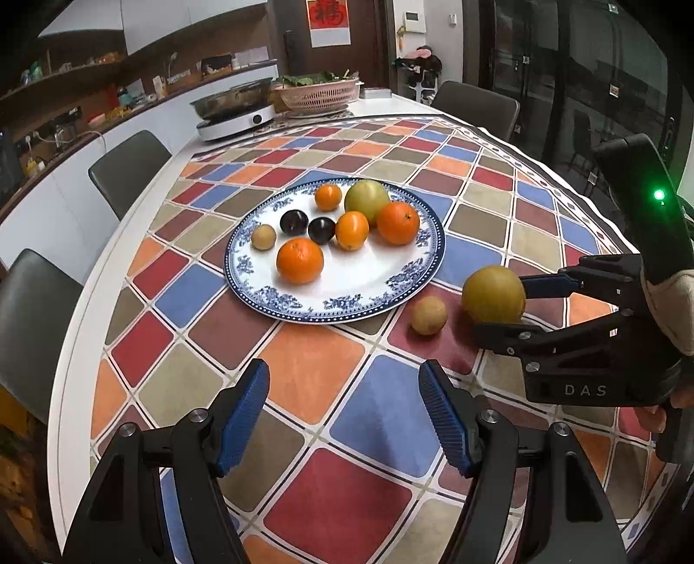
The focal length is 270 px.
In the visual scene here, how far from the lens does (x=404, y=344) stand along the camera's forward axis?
0.186m

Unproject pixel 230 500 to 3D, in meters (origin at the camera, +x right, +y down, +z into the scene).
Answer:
(-0.072, 0.130, 0.120)

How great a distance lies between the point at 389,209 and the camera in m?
0.230

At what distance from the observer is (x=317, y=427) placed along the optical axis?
0.153 metres

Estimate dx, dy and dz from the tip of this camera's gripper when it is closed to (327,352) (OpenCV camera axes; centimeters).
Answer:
(-1.2, 0.6, 5.7)

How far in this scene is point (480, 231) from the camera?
260mm

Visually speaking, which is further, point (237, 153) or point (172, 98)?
point (172, 98)

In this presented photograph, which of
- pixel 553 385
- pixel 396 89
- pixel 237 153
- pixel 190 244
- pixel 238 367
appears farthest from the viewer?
pixel 396 89

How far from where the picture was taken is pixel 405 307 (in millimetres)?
205

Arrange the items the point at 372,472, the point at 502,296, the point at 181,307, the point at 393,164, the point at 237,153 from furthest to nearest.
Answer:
the point at 237,153 > the point at 393,164 > the point at 181,307 > the point at 502,296 > the point at 372,472

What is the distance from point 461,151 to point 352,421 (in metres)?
0.491

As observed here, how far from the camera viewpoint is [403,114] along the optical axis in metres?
0.625

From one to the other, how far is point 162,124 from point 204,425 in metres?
2.076

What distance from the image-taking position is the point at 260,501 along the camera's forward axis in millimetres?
122

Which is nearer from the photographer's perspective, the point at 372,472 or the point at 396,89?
the point at 372,472

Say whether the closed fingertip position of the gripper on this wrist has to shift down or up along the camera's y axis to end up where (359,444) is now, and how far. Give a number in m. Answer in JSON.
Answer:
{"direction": "down", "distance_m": 0.056}

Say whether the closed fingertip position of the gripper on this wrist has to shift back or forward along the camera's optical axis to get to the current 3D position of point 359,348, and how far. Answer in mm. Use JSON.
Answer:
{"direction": "forward", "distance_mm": 57}

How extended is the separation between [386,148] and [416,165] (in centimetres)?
8.7

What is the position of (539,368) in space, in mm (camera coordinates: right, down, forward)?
(87, 32, 92)

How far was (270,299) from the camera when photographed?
208 mm

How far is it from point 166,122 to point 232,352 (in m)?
1.985

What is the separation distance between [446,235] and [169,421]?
0.305m

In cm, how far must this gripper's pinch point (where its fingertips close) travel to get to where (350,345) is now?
5.9

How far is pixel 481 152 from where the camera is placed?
0.419m

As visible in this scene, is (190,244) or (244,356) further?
(190,244)

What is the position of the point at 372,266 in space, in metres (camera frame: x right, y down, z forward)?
(0.025, -0.025, 0.233)

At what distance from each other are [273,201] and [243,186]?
0.116m
